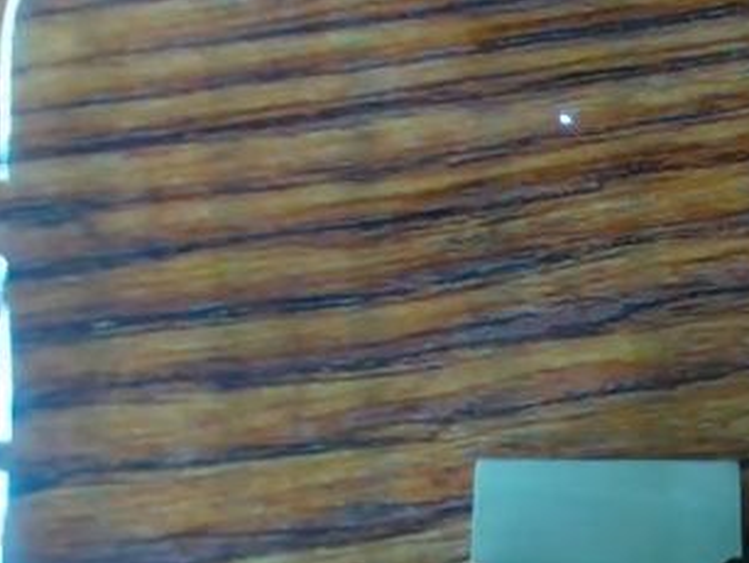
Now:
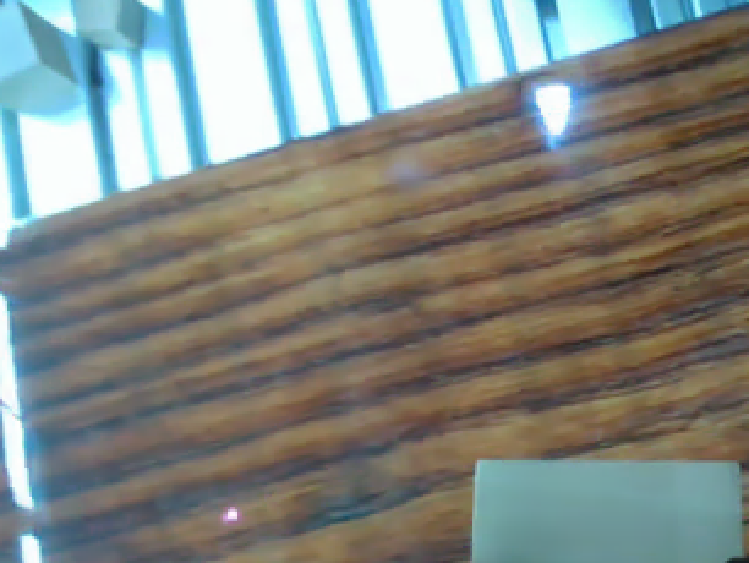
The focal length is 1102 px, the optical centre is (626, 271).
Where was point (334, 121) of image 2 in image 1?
out of view
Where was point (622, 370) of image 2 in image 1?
[364, 343]
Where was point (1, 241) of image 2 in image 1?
out of view
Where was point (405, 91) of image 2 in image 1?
out of view
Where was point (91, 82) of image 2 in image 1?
out of view
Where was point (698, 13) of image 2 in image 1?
out of view
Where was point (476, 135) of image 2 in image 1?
[221, 3]
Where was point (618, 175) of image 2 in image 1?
[402, 76]
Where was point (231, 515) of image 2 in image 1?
out of view
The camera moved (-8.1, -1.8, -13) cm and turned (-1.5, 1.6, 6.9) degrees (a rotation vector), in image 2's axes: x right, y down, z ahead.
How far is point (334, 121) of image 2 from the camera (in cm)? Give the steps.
Same point in image 1: out of view, so can't triangulate
Depth by eye ≈ 47.5 cm
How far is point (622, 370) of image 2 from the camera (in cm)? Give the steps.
Same point in image 1: (364, 343)
Lens distortion: small
Corrected for the turn = (364, 343) rotated by (1.5, -1.6, -6.9) degrees = (341, 347)
Parallax in x = 341 − 622 = -281 px
Pixels from centre = 341 − 626 = -285 px
Depth = (focal length × move right − pixels from centre × move ahead) ÷ parallax = (1102 × (-8.1) − (-285) × (-13)) ÷ (-281) = (-8926.2 − 3705) ÷ (-281) = -12631.2 ÷ (-281) = 45.0 cm
